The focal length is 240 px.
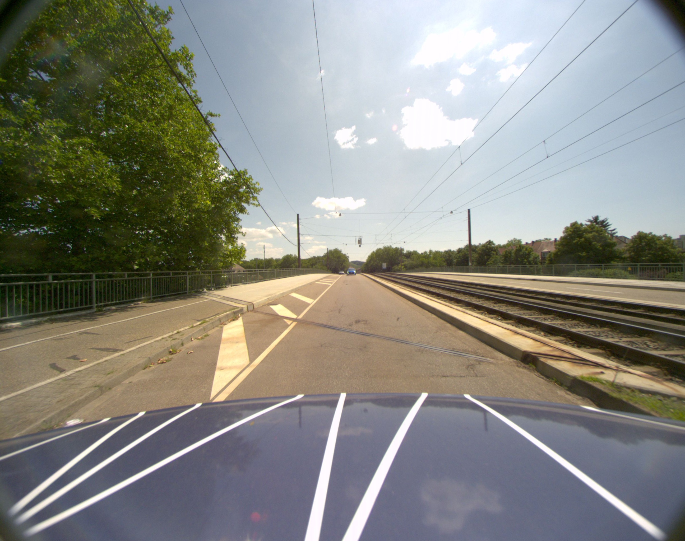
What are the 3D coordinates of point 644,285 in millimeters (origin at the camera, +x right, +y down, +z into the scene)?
(16949, 676, 13546)

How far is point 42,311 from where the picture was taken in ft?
24.9

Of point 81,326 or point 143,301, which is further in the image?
point 143,301

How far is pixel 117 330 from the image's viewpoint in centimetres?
604

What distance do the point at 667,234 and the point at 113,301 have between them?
92.9m

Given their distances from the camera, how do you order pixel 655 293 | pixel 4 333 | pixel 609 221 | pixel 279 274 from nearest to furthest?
pixel 4 333 → pixel 655 293 → pixel 279 274 → pixel 609 221

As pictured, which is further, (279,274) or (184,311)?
(279,274)

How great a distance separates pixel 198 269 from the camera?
1425cm

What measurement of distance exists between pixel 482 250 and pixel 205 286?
84245 millimetres

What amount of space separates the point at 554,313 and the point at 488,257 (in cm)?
8484

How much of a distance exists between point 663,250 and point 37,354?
9003cm

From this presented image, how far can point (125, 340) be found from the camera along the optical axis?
5.29 m

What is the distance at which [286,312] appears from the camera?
9.36 metres

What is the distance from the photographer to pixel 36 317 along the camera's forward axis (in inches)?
304

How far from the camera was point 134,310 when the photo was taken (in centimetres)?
877

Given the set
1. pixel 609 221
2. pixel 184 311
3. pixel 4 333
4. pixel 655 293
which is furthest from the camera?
pixel 609 221

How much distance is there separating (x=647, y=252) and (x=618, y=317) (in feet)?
250

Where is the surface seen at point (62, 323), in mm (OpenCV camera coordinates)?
(-8039, 1427, 6868)

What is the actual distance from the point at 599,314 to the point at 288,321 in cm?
847

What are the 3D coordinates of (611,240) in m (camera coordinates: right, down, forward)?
(64.84, -7.98, 58.18)

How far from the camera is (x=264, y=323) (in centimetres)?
769

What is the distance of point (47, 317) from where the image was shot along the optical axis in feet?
22.1

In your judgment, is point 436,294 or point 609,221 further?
point 609,221
